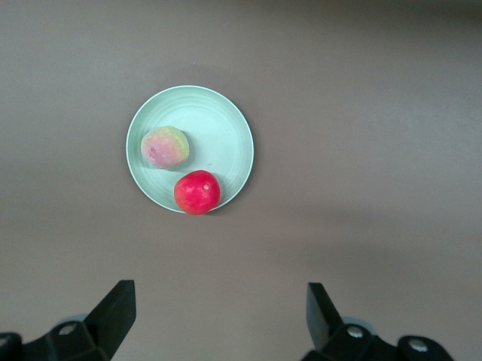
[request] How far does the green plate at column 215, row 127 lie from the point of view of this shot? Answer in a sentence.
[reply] By my estimate, the green plate at column 215, row 127 is 52.9 cm from the camera.
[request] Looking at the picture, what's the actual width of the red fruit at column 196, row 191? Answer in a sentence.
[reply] From the image, the width of the red fruit at column 196, row 191 is estimated at 7.6 cm.
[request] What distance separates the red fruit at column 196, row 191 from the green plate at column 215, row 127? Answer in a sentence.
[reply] The Euclidean distance from the red fruit at column 196, row 191 to the green plate at column 215, row 127 measures 12.7 cm.
